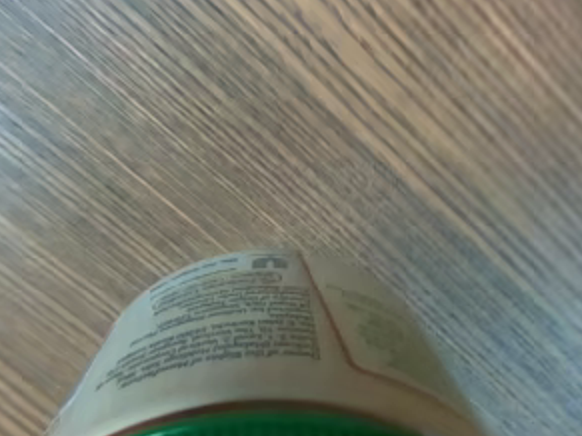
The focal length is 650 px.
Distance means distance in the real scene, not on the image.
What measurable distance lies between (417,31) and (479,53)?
0.051 ft

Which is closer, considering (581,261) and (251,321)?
(251,321)

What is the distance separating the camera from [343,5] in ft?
0.504

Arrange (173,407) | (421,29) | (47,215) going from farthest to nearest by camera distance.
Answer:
(47,215)
(421,29)
(173,407)

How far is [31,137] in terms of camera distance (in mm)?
168

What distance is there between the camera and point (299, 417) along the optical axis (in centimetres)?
6.8

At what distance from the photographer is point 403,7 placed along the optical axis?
153mm

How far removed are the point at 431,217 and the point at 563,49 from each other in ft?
0.163

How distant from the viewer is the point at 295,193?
0.170 meters

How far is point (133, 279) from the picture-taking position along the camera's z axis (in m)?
0.181

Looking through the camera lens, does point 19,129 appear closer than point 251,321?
No

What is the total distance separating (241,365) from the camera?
0.077 meters

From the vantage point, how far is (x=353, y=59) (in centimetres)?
15.8

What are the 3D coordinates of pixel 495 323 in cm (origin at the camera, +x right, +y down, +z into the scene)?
(5.7, 2.9, 18.0)

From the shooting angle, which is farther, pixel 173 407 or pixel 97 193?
pixel 97 193

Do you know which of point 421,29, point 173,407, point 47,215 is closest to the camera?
point 173,407

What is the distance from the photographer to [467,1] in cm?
15.2

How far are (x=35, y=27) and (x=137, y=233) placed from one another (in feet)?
0.185

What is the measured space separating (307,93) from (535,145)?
0.189 feet

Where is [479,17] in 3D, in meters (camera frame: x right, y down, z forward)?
(0.043, -0.046, 0.153)

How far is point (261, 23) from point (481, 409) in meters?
0.125

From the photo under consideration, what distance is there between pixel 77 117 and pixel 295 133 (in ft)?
0.182

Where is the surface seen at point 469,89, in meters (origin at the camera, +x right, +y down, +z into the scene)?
(0.043, -0.031, 0.159)
